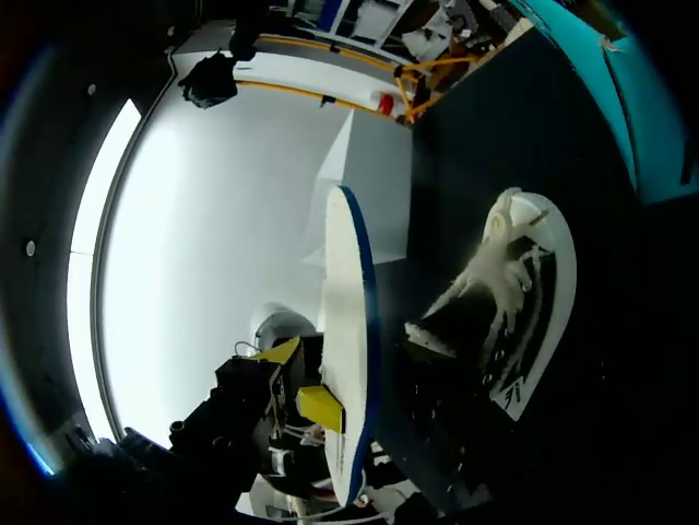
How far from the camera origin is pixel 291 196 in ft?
5.18

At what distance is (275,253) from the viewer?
1.53 m

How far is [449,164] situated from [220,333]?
1.63 metres

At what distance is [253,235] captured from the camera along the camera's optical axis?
1485 mm

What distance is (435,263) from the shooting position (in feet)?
1.08

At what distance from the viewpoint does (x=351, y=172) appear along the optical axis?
1.260ft

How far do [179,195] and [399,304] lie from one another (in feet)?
5.58

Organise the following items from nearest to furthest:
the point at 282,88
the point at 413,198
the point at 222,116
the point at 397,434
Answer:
the point at 397,434
the point at 413,198
the point at 282,88
the point at 222,116

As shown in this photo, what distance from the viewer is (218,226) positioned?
140.5 cm

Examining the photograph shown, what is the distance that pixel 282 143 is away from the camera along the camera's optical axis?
1569 millimetres

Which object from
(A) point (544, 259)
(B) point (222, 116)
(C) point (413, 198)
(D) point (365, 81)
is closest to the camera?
(A) point (544, 259)

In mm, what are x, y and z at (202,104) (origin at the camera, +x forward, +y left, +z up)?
(966, 920, 958)

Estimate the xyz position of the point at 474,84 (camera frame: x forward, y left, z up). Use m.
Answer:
(0.253, -0.199, 0.282)

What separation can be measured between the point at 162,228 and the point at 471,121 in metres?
1.83

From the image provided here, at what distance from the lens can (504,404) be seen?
12.1cm

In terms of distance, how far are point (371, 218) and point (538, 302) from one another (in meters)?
0.30

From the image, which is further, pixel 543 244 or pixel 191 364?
pixel 191 364

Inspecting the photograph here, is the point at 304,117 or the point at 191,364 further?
the point at 304,117

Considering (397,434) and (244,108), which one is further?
(244,108)

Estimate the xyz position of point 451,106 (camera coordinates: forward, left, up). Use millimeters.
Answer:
(314, -177, 269)

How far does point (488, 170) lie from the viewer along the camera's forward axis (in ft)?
0.80

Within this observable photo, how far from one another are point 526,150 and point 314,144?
1734 millimetres

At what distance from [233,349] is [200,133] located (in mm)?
1673
